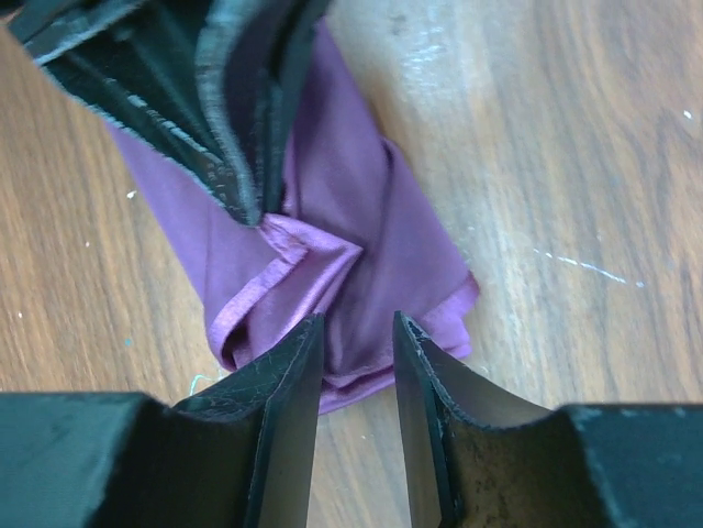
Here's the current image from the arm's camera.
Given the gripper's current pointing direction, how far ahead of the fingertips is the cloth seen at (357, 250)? 1.1 in more.
